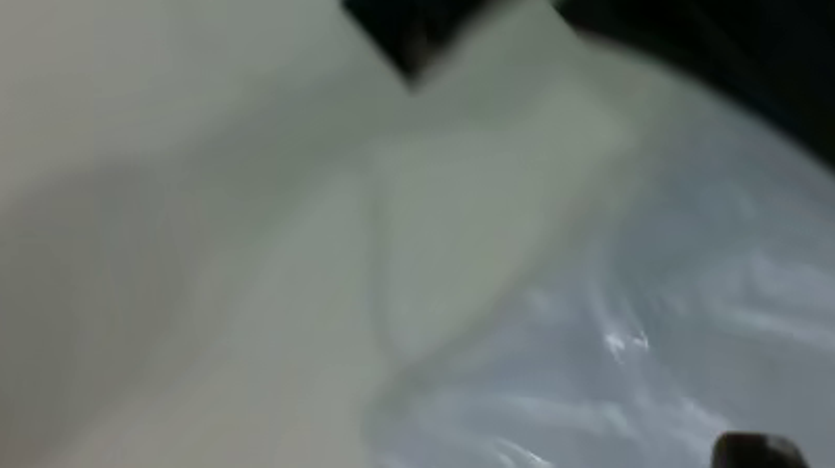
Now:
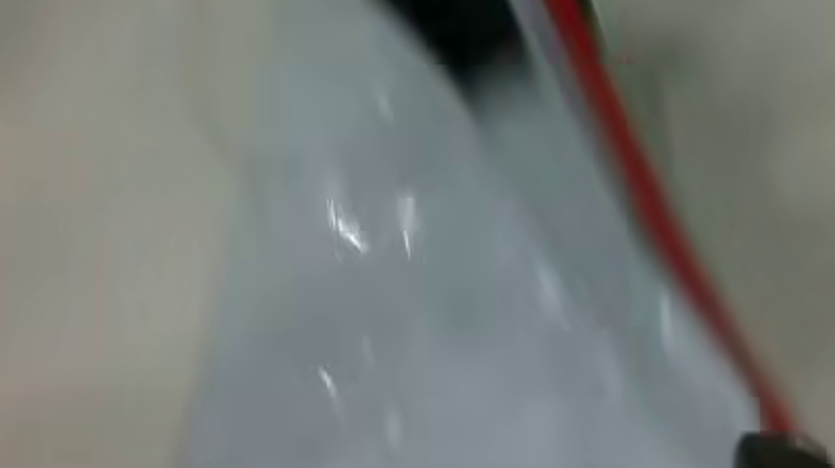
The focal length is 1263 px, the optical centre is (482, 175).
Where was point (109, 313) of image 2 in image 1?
out of view
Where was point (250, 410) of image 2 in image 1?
out of view
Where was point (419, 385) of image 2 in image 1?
out of view
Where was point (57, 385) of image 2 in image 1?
out of view
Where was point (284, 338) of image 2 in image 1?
out of view
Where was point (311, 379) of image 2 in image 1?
out of view
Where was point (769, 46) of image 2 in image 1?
out of view
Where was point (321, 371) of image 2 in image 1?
out of view
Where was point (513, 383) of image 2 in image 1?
out of view
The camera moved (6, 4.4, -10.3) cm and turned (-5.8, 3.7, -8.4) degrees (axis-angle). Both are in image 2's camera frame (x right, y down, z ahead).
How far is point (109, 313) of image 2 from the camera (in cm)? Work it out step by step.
Same point in image 1: out of view, so can't triangulate
Depth by eye: about 44.8 cm
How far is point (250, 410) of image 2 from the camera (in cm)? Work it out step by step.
Same point in image 1: out of view, so can't triangulate
Depth by eye: about 41.6 cm
